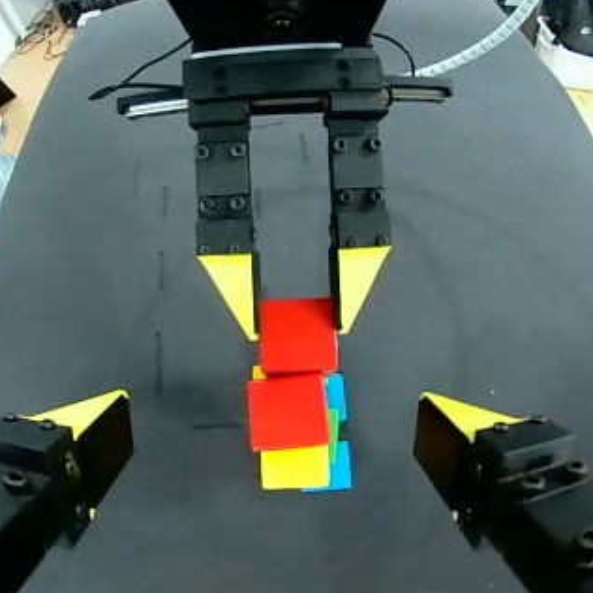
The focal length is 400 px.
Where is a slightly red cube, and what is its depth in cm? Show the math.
Pixel: (297, 331)
Edges: (259, 337), (336, 337)
Span in the image = 336 - 259 = 77 px
Real span ≈ 3.2 cm
Distance from the camera = focal length * real span / span in the image = 400 * 3.2 / 77 = 16.6 cm
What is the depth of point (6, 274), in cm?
33.6
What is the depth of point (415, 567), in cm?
19.2
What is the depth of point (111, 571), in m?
0.21
